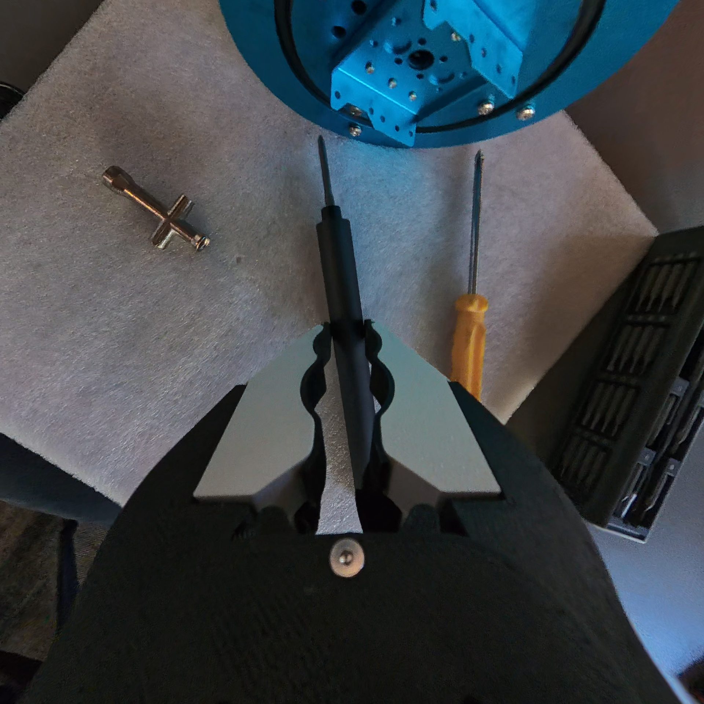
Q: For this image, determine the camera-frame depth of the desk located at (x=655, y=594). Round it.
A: Around 0.22 meters.
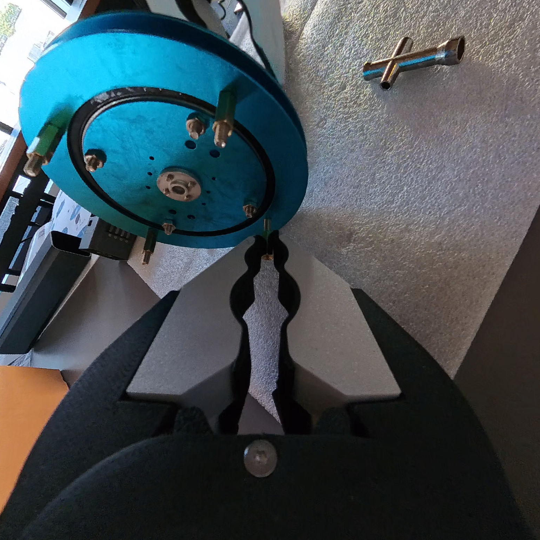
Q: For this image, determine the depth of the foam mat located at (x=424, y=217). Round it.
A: Around 0.12 meters.
